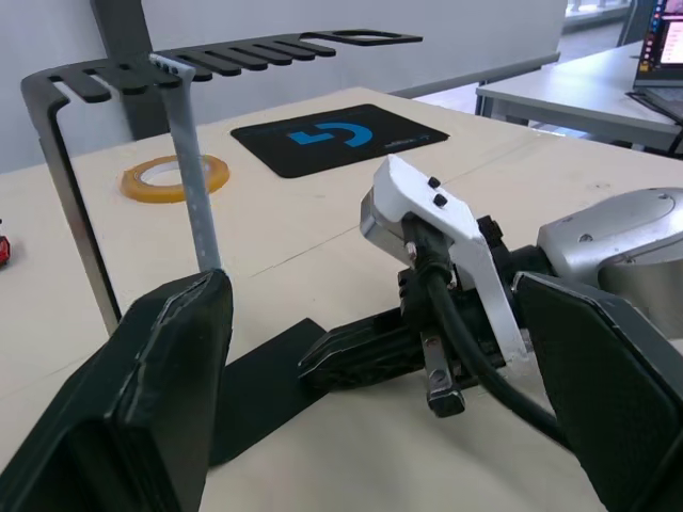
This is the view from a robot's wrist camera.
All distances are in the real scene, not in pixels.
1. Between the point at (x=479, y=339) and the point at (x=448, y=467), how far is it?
Approx. 63 mm.
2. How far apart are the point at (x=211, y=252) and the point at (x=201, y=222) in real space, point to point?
Approx. 13 mm.
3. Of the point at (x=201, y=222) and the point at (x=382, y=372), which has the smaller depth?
The point at (x=201, y=222).
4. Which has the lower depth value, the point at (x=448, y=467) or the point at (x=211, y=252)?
The point at (x=211, y=252).
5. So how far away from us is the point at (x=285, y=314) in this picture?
Approx. 281 mm.
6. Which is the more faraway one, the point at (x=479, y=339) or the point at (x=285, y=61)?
The point at (x=479, y=339).
